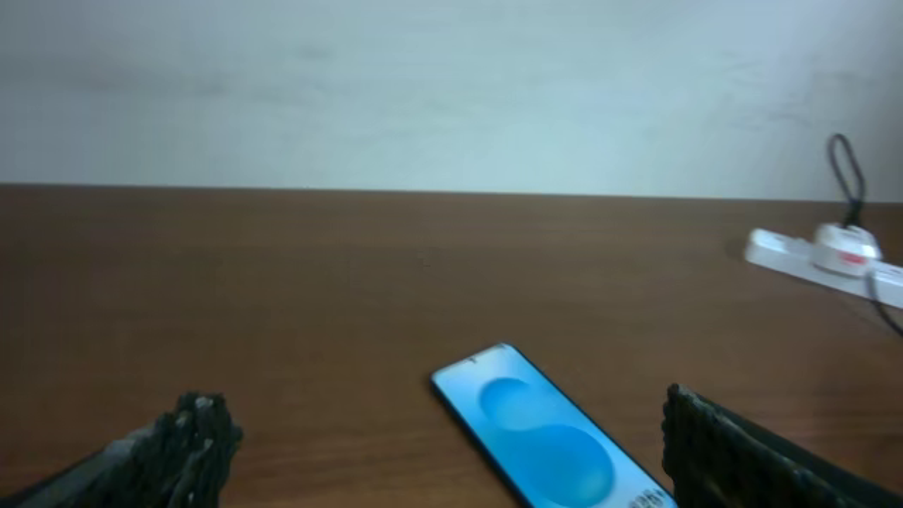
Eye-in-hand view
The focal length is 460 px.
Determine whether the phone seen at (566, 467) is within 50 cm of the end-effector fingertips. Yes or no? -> Yes.
